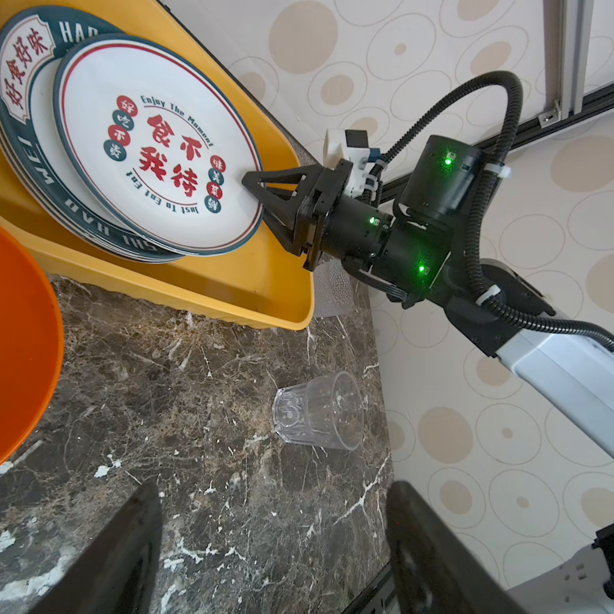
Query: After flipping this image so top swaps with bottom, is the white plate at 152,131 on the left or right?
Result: Left
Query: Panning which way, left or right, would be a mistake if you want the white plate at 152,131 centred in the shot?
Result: Right
